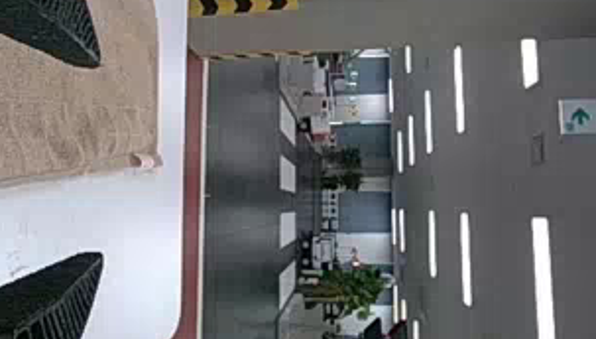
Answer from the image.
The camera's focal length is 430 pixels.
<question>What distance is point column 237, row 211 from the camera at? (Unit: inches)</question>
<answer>163.4 inches</answer>
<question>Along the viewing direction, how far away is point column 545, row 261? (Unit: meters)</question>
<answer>3.736 meters</answer>
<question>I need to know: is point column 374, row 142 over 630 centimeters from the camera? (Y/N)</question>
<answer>Y</answer>
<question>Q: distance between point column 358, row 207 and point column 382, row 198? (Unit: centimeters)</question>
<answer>64.1 centimeters</answer>
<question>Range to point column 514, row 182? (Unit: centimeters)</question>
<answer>448.8 centimeters</answer>
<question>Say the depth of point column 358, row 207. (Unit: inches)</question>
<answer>437.9 inches</answer>
